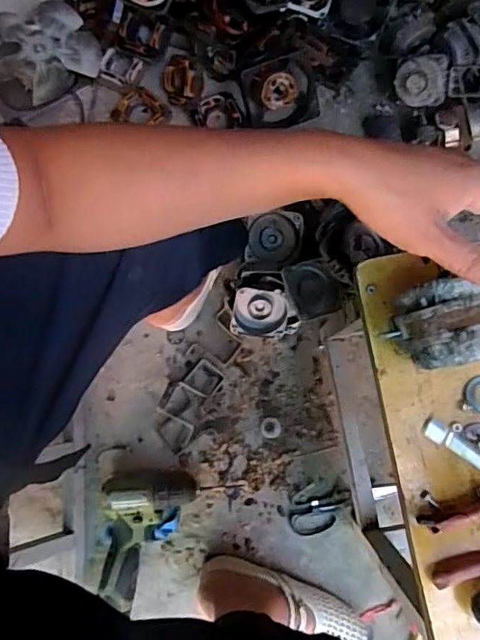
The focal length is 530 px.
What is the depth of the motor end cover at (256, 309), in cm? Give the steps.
Opposite edges: (230, 312), (289, 312)
Physical size ~ 9.0 cm
Apparent size = 289 - 230 = 59 px
Depth = focal length * physical size / apparent size = 530 * 9.0 / 59 = 80.8 cm
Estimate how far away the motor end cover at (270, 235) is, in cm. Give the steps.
Opposite edges: (247, 239), (302, 239)
Physical size ~ 8.5 cm
Apparent size = 302 - 247 = 55 px
Depth = focal length * physical size / apparent size = 530 * 8.5 / 55 = 81.9 cm
